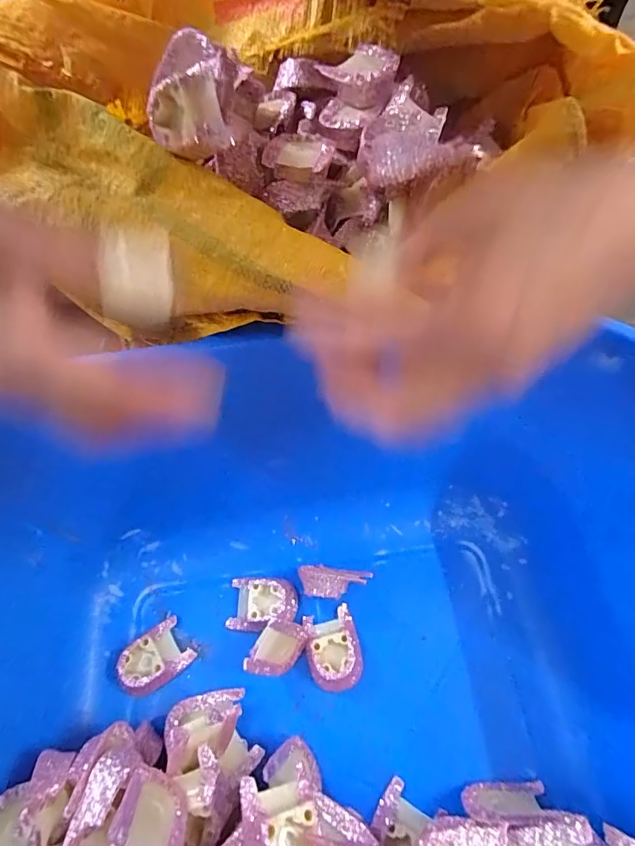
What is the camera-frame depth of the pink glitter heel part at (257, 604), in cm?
36.0
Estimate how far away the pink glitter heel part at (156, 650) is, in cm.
34.3
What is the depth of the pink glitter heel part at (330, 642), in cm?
34.3
